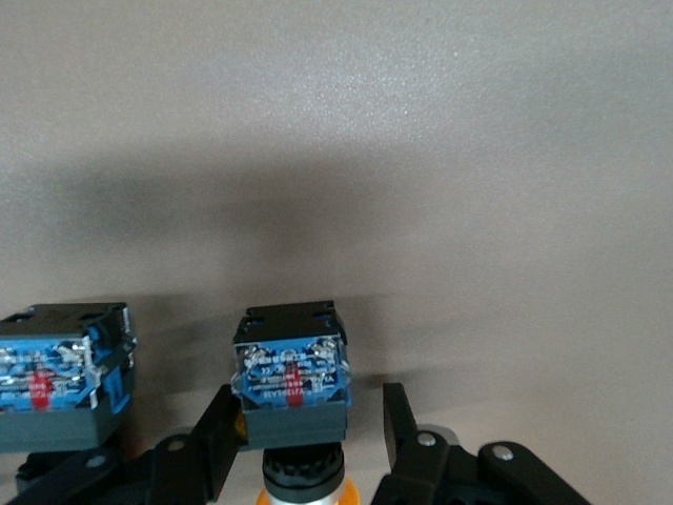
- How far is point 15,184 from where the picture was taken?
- 13 cm
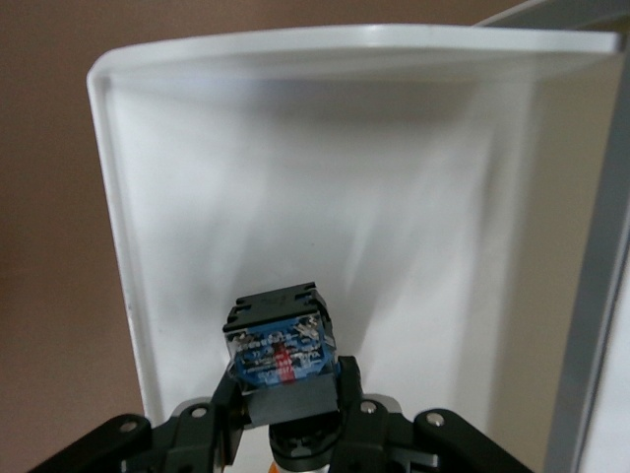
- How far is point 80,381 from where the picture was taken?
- 37 cm
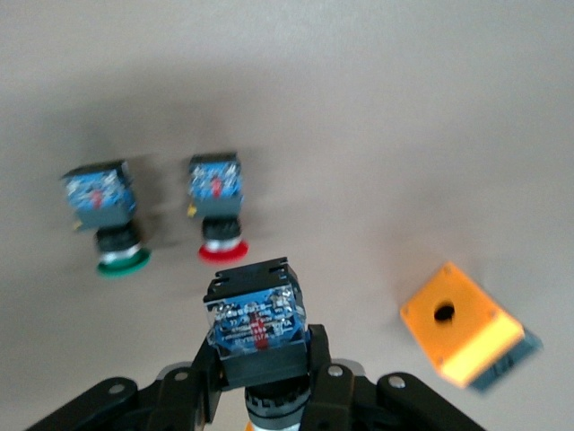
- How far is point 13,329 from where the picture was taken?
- 29 cm
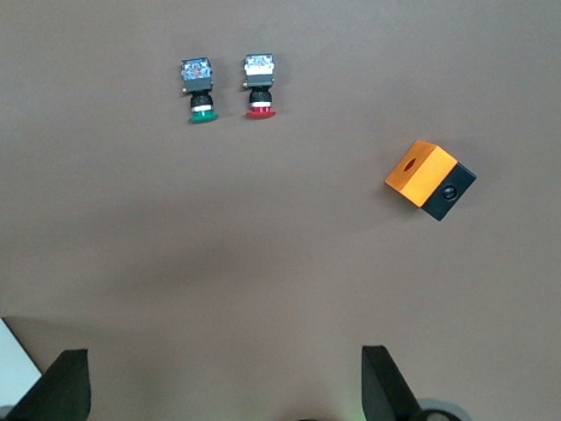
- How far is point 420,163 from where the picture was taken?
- 57 cm
